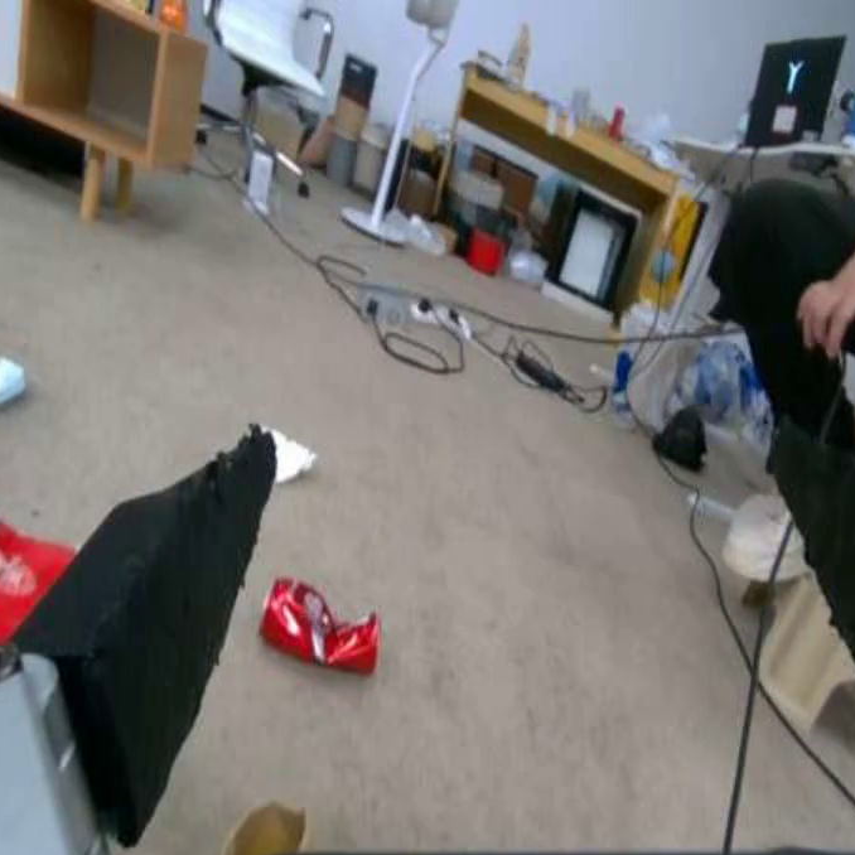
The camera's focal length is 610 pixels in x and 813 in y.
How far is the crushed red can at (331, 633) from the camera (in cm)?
62.0
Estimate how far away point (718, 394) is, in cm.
248.4
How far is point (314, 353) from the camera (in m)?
1.406
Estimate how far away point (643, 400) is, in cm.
208.1
